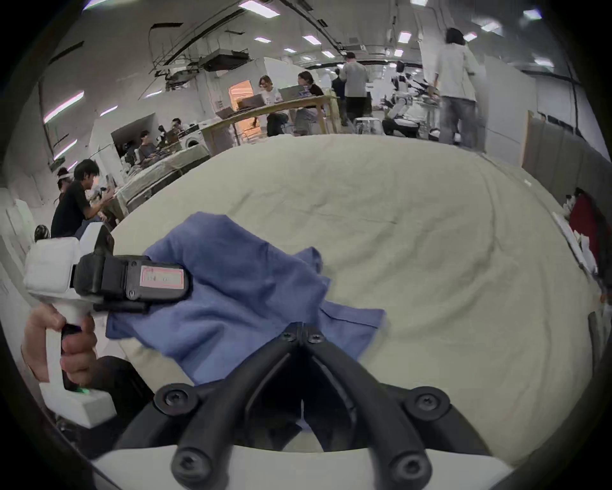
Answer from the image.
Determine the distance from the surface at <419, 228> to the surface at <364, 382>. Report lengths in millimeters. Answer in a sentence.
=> Measured point to point, the surface at <419, 228> and the surface at <364, 382> are 259 mm apart.
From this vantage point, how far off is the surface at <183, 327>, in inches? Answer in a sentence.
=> The surface at <183, 327> is at a depth of 5.5 in.
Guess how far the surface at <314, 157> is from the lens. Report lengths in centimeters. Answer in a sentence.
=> Measured from the camera, the surface at <314, 157> is 56.9 cm away.
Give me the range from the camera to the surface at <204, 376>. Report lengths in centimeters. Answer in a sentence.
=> In camera coordinates, the surface at <204, 376> has a depth of 11.5 cm.
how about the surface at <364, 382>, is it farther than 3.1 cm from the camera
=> Yes
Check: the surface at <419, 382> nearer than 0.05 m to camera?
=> No
